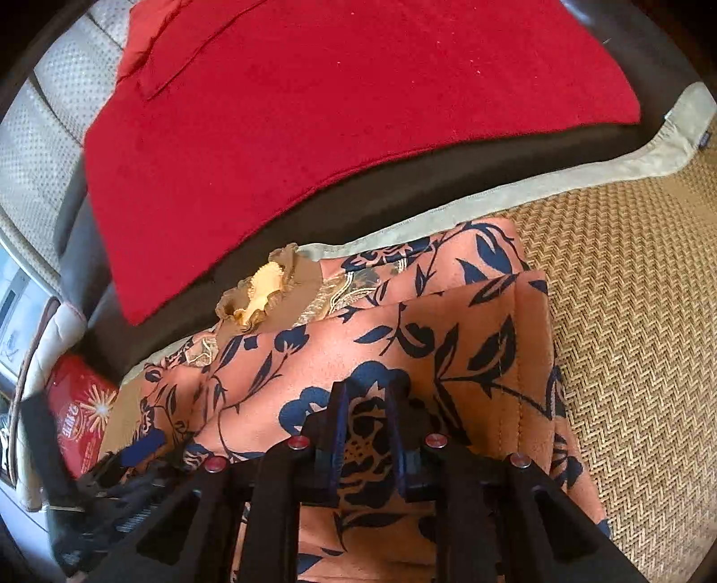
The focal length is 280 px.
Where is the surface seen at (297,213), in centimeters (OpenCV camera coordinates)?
(-6.4, -10.2, 26.2)

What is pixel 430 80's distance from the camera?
18.2 centimetres

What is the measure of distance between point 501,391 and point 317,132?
0.839ft

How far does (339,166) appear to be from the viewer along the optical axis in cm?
23.4

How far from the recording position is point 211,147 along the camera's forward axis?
234 mm

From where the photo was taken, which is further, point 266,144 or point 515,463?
point 266,144

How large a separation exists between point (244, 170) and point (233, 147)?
0.032m

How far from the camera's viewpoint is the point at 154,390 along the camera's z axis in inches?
9.61

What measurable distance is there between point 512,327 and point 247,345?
0.469ft

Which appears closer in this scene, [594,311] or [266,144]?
[594,311]

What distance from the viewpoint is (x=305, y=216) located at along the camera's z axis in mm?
264

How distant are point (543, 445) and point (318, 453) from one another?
3.02 inches

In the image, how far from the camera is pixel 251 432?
5.08 inches

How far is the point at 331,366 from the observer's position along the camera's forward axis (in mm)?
124

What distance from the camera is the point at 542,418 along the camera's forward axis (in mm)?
77

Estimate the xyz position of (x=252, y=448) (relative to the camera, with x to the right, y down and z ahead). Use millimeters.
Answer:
(-59, 72, 128)

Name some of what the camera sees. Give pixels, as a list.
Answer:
- mat (628, 337)

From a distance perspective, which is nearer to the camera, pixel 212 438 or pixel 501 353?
pixel 501 353
